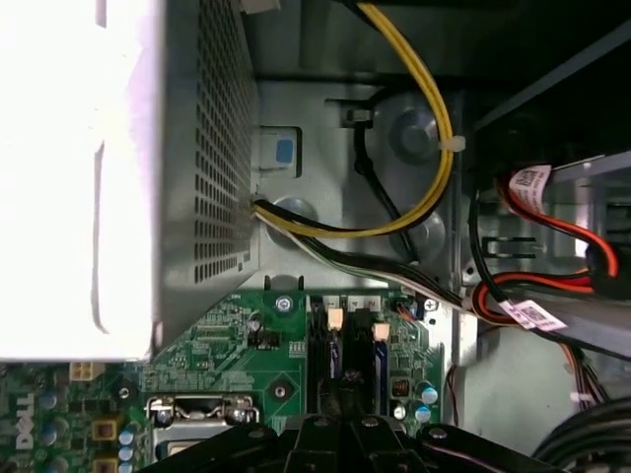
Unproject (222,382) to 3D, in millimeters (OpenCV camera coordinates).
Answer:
(-45, 69, 192)

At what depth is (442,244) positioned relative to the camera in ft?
0.685

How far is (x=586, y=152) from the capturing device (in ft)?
0.415

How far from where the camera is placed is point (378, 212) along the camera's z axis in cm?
20.7

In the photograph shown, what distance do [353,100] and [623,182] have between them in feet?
0.412

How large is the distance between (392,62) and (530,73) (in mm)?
66

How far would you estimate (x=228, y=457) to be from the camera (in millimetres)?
87

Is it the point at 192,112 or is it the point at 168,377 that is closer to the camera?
the point at 192,112

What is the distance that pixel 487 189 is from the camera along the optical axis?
0.188 meters

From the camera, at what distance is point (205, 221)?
0.259 ft

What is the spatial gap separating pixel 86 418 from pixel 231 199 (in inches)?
5.92

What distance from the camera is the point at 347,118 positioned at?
206 millimetres

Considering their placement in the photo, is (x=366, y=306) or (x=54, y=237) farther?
(x=366, y=306)

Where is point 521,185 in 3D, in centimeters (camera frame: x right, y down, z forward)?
(7.7, -2.1, 14.4)

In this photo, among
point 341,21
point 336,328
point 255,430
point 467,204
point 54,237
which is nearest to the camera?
point 54,237

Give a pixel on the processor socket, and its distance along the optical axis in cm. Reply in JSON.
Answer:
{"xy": [188, 415], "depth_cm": 18.7}

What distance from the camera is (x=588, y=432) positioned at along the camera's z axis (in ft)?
0.481
